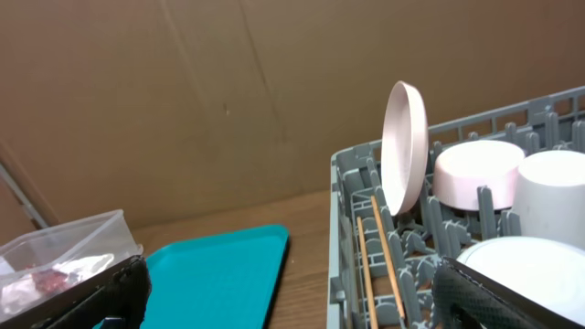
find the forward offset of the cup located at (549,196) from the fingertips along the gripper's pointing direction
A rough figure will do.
approx. 0.15 metres
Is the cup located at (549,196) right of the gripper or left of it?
right
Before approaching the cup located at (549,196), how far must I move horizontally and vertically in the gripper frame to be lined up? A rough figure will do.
right: 0.22 metres; down: 0.06 metres
